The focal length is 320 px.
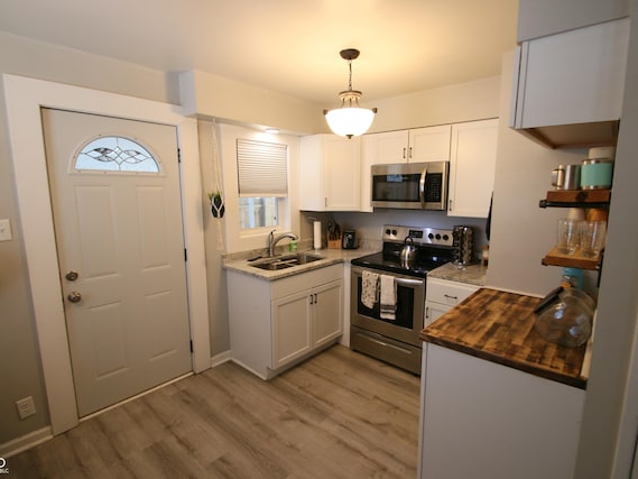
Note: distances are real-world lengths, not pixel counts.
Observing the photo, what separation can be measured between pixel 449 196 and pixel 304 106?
65.1 inches

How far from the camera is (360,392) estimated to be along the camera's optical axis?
2517 mm

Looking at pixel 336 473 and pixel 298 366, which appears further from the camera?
pixel 298 366

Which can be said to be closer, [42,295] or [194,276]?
[42,295]

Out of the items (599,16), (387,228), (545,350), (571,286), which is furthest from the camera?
(387,228)

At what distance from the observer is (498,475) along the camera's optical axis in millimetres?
1221

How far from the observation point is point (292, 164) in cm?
340

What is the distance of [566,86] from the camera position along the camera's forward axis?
40.7 inches

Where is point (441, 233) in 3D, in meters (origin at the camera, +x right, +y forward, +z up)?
(1.15, 2.98, 0.05)

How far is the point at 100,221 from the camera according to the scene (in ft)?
7.42

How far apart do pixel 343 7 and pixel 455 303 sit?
6.53 feet

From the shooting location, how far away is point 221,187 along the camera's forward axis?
2.83 meters

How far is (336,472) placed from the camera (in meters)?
1.80

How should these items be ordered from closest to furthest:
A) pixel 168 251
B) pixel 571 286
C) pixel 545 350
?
pixel 545 350 → pixel 571 286 → pixel 168 251

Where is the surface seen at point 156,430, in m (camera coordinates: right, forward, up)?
(-1.07, 2.18, -1.26)

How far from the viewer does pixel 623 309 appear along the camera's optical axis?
884 millimetres

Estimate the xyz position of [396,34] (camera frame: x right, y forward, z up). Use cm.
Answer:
(44, 179, 115)

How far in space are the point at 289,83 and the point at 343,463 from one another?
275cm

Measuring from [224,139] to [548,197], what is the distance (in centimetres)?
245

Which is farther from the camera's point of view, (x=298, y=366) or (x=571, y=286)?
(x=298, y=366)

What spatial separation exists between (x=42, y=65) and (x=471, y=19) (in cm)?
243

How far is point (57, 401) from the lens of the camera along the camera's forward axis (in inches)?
84.6

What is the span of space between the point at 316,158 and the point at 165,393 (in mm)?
2452
